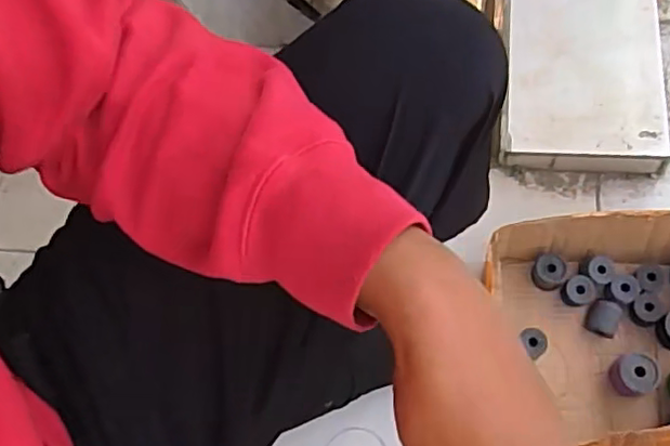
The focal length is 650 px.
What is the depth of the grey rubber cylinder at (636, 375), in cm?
72.9
